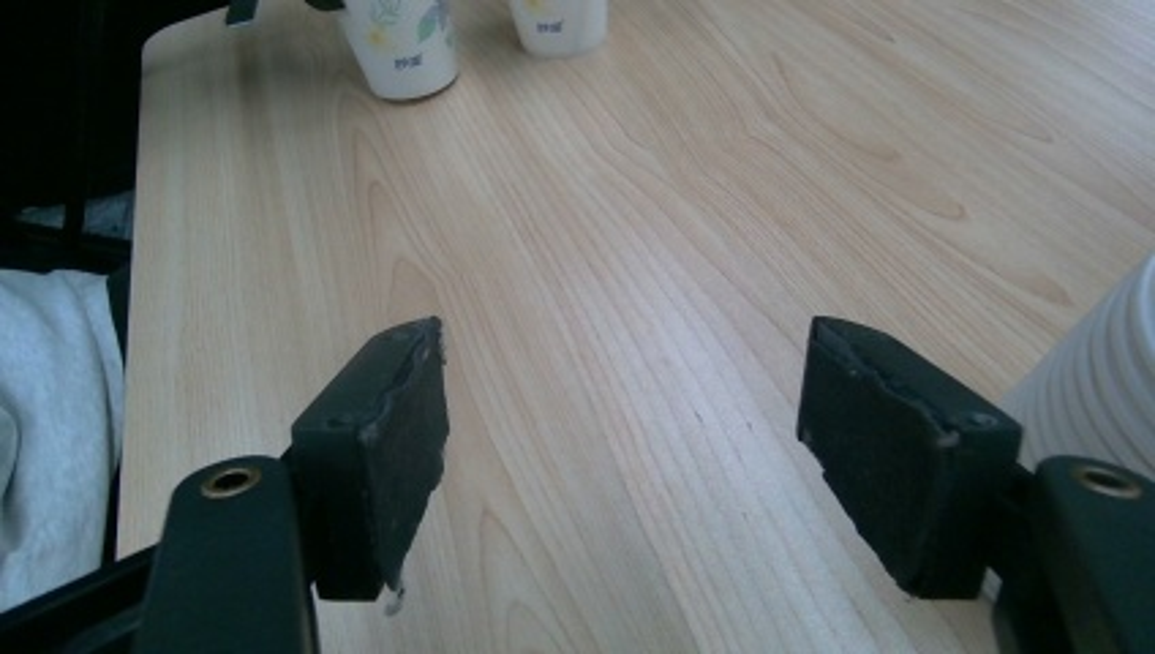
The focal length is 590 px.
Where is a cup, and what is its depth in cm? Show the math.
Position in the image: (551, 36)
Opposite edges: (518, 28), (606, 28)
Apparent span = 606 − 518 = 88 px
True span ≈ 5.0 cm
Depth = focal length × true span / apparent span = 590 × 5.0 / 88 = 33.5 cm
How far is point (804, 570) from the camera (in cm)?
17.7
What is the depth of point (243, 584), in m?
0.052
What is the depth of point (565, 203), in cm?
27.7
